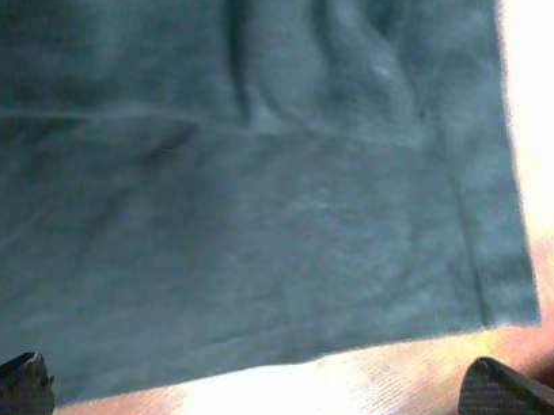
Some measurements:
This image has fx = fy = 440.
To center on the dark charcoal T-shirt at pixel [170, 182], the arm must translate left.
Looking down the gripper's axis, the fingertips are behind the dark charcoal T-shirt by 12.9 cm.
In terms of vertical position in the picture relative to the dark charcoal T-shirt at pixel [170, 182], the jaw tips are further down.
